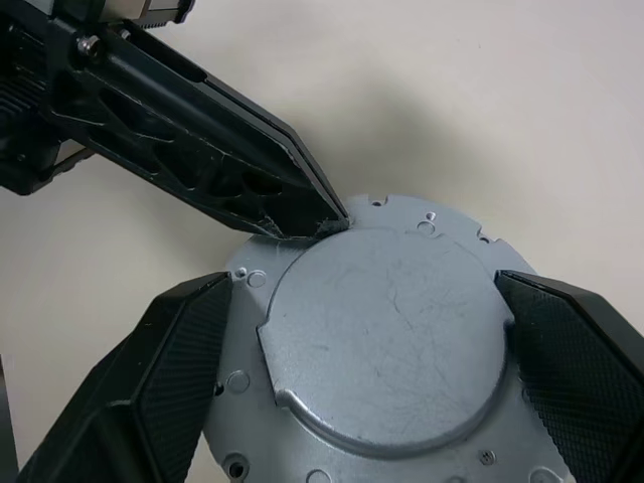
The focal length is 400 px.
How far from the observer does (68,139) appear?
102mm

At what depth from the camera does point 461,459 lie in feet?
0.248

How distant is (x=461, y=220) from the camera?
0.368ft

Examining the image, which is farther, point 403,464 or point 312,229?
point 312,229

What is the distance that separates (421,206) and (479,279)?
0.028 m

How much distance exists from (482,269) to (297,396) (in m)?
0.054

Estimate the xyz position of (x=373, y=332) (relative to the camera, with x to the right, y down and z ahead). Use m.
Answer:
(0.011, 0.020, 0.087)

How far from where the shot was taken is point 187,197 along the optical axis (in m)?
0.096

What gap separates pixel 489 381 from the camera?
0.082 meters

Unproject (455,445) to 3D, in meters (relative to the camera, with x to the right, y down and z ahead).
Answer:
(0.026, 0.040, 0.077)

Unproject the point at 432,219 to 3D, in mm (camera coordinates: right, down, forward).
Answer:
(31, -6, 111)

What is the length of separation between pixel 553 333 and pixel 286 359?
0.053 m

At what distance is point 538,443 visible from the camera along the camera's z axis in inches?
3.00

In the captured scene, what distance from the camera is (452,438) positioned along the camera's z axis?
0.251ft

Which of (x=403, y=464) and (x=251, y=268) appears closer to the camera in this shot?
(x=403, y=464)

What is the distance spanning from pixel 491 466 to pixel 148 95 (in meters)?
0.100

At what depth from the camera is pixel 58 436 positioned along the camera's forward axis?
0.053 meters

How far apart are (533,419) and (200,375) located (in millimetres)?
67

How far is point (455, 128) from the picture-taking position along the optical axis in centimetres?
20.0

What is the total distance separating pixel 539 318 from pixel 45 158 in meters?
0.124
